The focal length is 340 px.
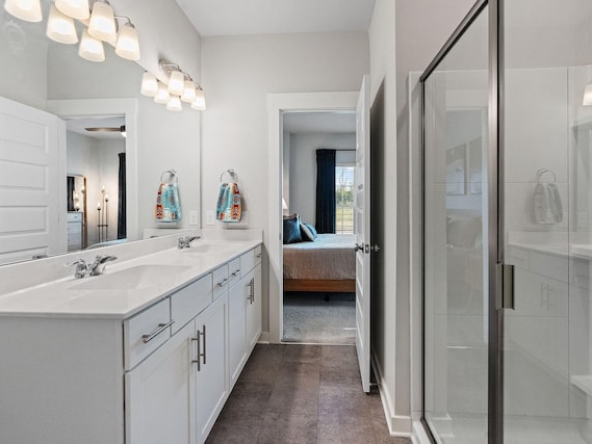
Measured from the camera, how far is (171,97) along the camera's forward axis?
97.7 inches

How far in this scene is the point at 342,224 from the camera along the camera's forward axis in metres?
6.76

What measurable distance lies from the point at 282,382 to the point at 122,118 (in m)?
1.90

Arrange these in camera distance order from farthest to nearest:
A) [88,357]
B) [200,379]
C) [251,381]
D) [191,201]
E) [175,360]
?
1. [191,201]
2. [251,381]
3. [200,379]
4. [175,360]
5. [88,357]

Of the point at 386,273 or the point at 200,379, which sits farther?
the point at 386,273

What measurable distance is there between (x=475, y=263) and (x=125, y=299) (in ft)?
3.93

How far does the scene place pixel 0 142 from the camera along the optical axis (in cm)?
121

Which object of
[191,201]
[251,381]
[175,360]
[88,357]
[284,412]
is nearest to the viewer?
[88,357]

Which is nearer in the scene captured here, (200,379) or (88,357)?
(88,357)

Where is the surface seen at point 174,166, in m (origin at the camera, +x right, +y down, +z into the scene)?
(-0.92, -0.42, 2.56)

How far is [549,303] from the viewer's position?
966 millimetres

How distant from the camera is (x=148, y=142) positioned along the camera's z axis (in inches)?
87.2

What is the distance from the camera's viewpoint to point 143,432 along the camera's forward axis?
1.03 metres

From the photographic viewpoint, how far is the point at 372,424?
1.80 metres

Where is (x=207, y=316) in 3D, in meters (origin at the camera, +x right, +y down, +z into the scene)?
(-0.41, 0.44, 1.59)

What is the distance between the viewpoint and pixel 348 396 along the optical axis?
2064 mm

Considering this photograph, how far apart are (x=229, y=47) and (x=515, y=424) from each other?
10.2ft

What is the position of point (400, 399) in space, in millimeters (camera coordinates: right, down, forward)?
(537, 916, 1713)

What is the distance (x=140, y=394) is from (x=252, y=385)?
4.28 ft

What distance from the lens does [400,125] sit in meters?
1.69

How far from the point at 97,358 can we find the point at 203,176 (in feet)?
7.01

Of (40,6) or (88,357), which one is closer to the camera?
(88,357)

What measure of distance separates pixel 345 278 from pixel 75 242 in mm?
2857
